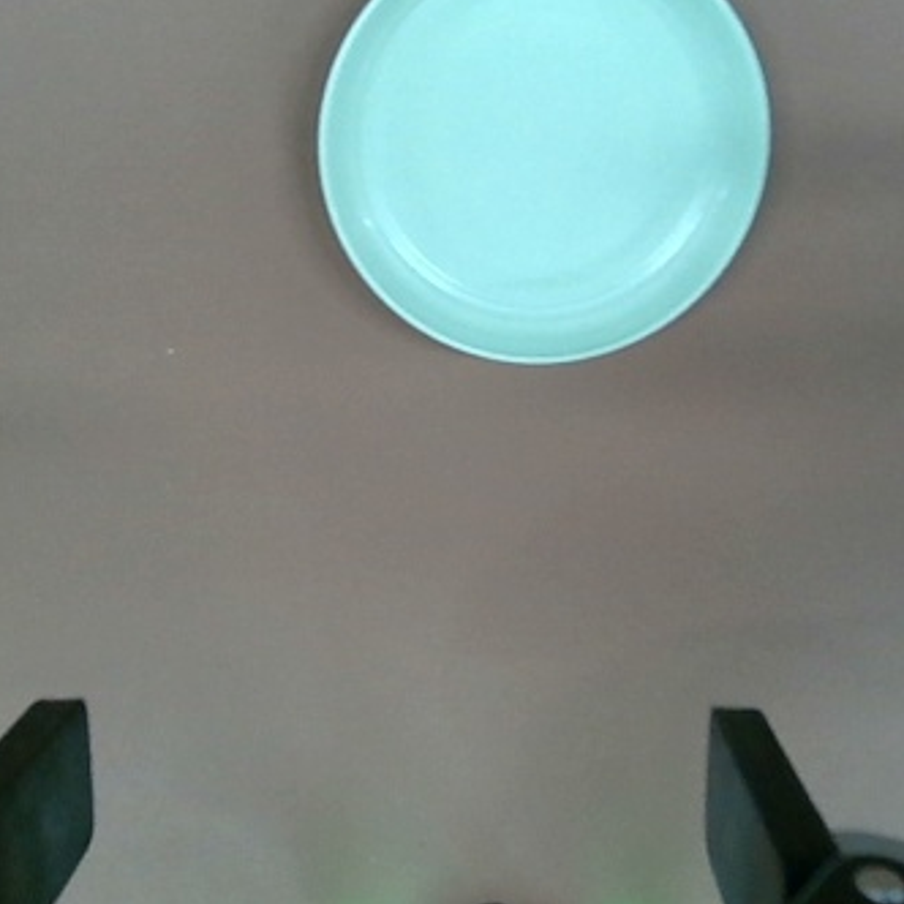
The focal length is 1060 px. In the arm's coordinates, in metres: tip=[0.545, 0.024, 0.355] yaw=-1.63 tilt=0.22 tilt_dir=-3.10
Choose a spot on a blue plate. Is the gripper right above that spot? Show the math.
Blue plate: at (545, 104)
Spot straight below the gripper: (428, 227)
Gap right in the picture ≈ 0.054 m
Gap up in the picture ≈ 0.055 m
Picture right, in the arm's axes = (cos(yaw), sin(yaw)) = (cos(-1.63), sin(-1.63)) = (-0.059, -0.998)
Picture up, in the arm's axes = (-sin(yaw), cos(yaw)) = (0.998, -0.059)
Move = gap right × picture right + gap up × picture up = 0.054 × (-0.059, -0.998) + 0.055 × (0.998, -0.059) = (0.052, -0.057) m
Target = tip + move = (0.545, 0.024) + (0.052, -0.057) = (0.597, -0.033) m
Distance to move = √(0.052² + (-0.057)²) = 0.077 m
Lined up (within 0.02 m)? 0.077 ≥ 0.02, so no
